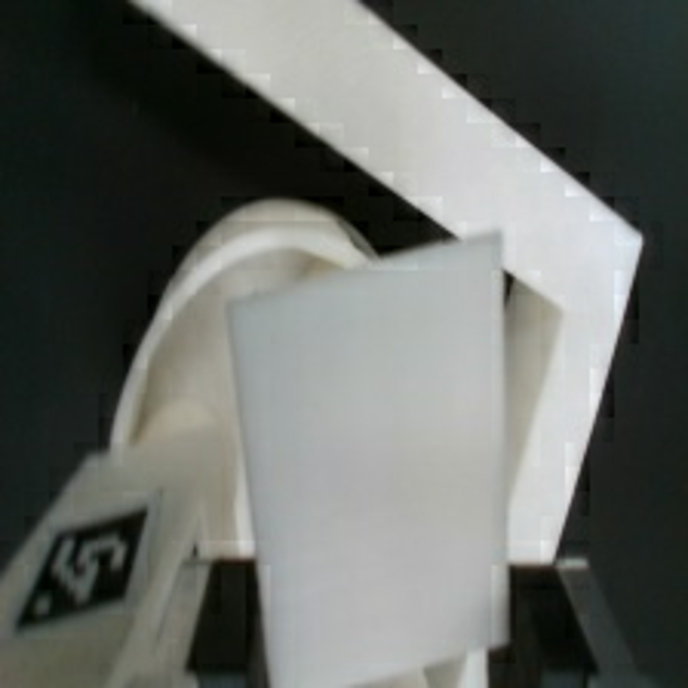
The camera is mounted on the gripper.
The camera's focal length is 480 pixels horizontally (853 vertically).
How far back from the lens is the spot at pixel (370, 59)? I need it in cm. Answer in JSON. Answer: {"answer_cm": 12.2}
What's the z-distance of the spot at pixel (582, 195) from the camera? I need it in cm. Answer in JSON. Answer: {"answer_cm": 14.1}
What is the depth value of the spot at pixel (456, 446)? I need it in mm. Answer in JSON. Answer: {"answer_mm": 103}
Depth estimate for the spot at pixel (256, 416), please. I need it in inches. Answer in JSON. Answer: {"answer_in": 3.9}
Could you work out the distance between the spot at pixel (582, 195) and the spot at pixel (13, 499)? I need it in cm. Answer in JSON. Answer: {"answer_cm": 18.4}
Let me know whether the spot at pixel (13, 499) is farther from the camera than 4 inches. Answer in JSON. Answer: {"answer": true}
